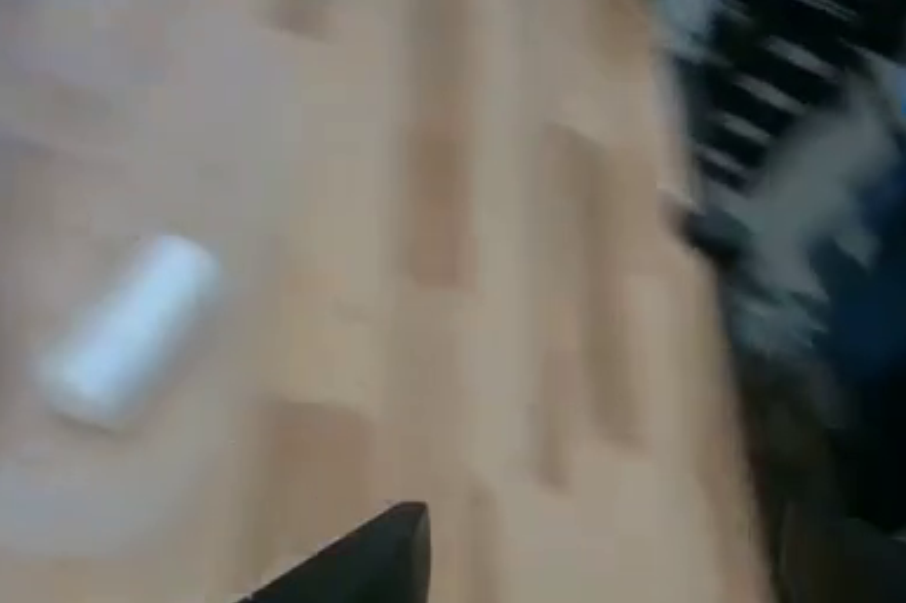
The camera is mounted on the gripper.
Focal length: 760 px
1. Forward gap along the tool axis between gripper tips and the white cylinder seen at [107, 363]? I need it in centimetres. Return JSON.
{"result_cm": 17.1}
2. The white cylinder seen at [107, 363] left of the gripper? Return JSON.
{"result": true}
